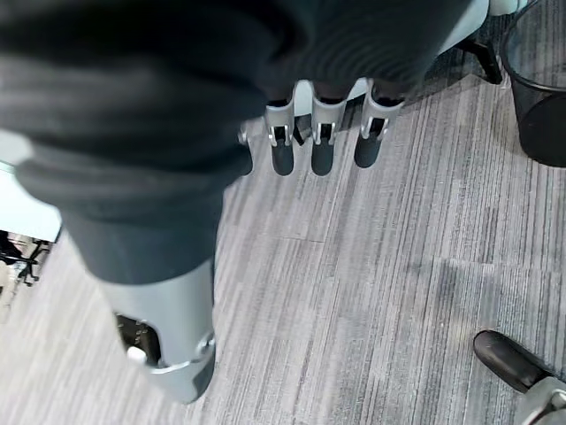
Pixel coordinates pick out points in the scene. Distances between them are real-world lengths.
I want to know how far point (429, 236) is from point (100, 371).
152.9 cm

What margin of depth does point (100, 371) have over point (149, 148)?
128.2 cm

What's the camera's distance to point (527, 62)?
62.9 cm

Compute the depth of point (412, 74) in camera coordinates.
7.4 cm

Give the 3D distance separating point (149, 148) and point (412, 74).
6.9 cm

